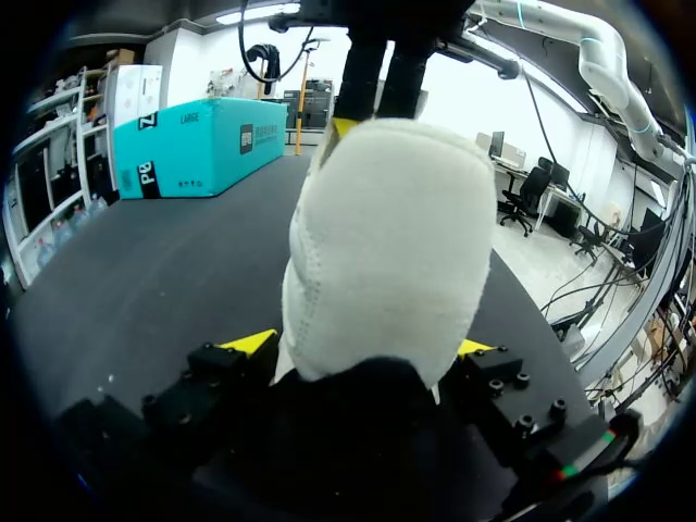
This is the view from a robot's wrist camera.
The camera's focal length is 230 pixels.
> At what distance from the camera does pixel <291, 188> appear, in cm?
Roughly 35.8 cm.
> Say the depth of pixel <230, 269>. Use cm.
Pixel <230, 269> sits about 17.4 cm away.
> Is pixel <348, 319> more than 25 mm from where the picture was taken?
Yes
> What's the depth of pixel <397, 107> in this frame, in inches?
Its depth is about 4.0 in.
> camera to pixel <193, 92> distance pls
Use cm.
It's 202.4 cm away.
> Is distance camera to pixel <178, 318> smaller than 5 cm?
No
